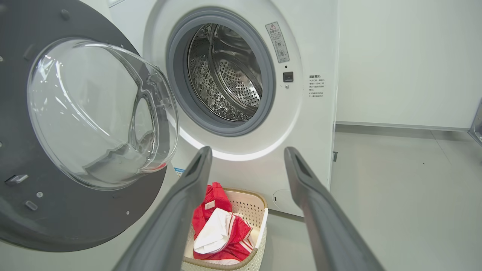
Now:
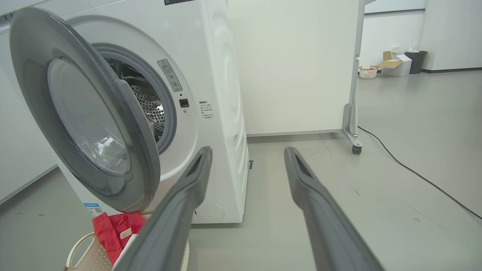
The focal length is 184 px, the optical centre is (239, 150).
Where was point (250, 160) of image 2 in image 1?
[335, 151]
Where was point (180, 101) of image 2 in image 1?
[284, 74]
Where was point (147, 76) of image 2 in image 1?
[251, 43]
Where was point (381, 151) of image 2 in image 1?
out of view
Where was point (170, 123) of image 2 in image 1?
[267, 99]
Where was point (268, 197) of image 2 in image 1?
[360, 199]
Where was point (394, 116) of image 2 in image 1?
out of view
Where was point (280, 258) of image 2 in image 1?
out of view
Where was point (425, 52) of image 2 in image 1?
out of view
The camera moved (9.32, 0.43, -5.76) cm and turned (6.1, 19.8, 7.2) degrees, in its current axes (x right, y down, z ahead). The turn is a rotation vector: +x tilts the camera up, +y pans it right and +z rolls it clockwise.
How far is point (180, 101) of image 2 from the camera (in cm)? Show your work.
In image 1: (284, 74)
Lens distortion: small
Corrected for the turn = (284, 74) rotated by (-6.1, -19.8, -7.2) degrees = (211, 96)
Shift in x = 211 − 180 = 31 px
Pixels from centre = 211 − 239 = -28 px
Depth = (focal length × move right − pixels from centre × move ahead) / shift = (184 × 9.32 − (-28) × (-5.76)) / 31 = (1714.88 − 161.28) / 31 = 1553.6 / 31 = 50.1 cm
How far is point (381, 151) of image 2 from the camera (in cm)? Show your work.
In image 1: out of view, so can't triangulate
Estimated depth ≈ 101.1 cm
